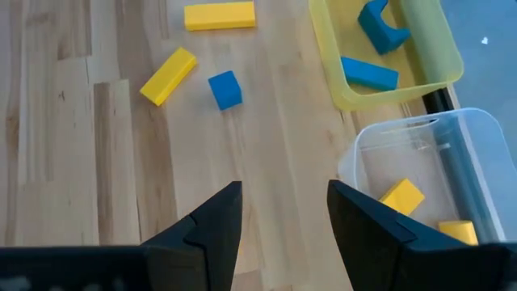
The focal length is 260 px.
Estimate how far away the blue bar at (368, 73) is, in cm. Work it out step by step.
Actual span ≈ 2.8 cm
Endpoints: (365, 87), (371, 64)
Apparent span = √((371 - 365)² + (87 - 64)²) = 24 px
Depth = focal length · actual span / apparent span = 260 · 2.8 / 24 = 30.3 cm
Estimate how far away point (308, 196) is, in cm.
30.5
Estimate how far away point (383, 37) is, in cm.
33.0
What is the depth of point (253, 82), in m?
0.335
